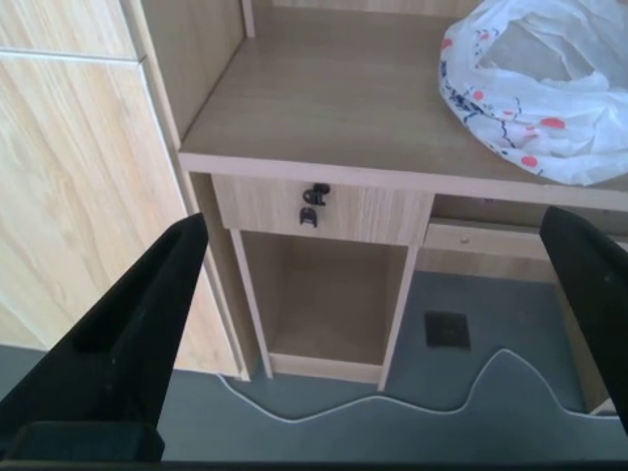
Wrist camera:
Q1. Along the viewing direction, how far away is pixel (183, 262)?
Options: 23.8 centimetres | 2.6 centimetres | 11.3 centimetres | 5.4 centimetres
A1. 11.3 centimetres

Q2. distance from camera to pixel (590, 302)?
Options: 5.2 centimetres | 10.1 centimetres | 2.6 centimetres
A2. 10.1 centimetres

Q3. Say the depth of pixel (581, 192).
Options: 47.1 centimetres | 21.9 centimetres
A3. 47.1 centimetres

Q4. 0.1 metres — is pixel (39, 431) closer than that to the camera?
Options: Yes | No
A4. Yes

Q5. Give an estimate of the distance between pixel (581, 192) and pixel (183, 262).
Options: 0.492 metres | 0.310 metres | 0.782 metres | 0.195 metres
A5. 0.492 metres

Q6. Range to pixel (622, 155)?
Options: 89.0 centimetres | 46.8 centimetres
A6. 46.8 centimetres

